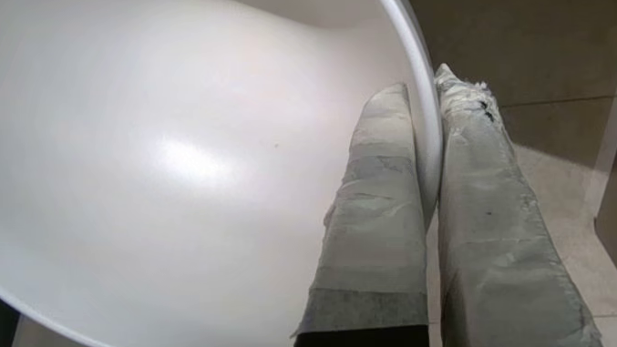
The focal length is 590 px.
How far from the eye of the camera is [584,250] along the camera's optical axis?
910 millimetres

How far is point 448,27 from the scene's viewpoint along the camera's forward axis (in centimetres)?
86.3

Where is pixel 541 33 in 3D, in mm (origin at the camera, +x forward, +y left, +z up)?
(828, -348, 209)

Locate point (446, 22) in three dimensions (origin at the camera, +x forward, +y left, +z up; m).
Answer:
(0.862, -0.210, 0.230)

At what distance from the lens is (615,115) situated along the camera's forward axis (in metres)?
0.833

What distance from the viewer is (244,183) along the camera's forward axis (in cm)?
13.7

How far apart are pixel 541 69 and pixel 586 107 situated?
89mm

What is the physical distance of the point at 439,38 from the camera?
2.857 feet

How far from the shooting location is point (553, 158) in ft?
2.888

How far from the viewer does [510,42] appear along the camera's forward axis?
33.26 inches

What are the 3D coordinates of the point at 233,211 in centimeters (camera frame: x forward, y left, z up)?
(13.7, 1.6, -0.8)

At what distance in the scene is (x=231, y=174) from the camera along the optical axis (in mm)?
137

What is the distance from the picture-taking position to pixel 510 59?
2.798 feet
